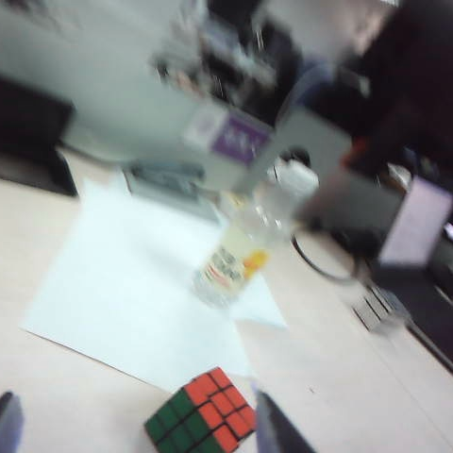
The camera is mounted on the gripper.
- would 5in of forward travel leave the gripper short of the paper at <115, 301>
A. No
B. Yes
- B
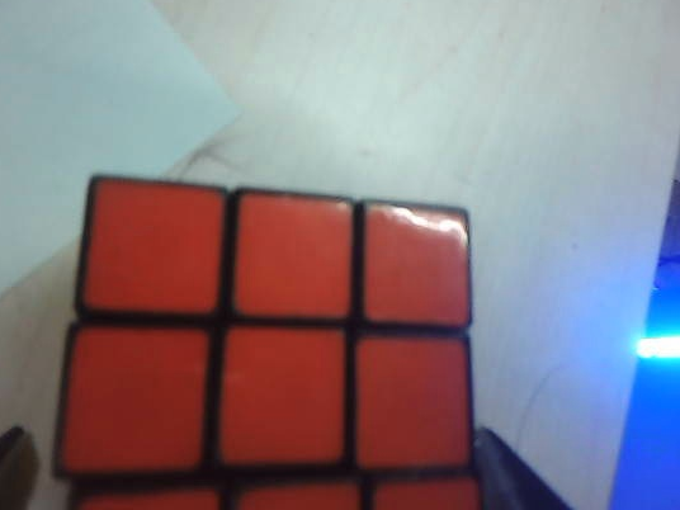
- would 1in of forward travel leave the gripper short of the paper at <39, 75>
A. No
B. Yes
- B
